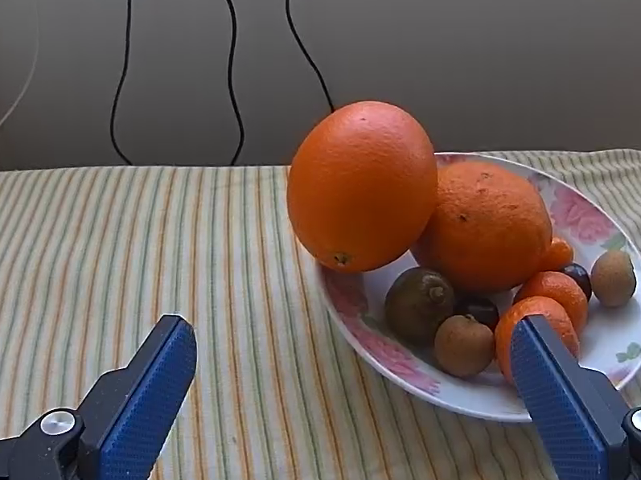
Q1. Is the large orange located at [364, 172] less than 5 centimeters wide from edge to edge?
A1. no

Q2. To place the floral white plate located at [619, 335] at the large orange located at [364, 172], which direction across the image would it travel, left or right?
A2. left

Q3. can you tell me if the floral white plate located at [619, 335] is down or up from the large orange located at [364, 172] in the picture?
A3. down

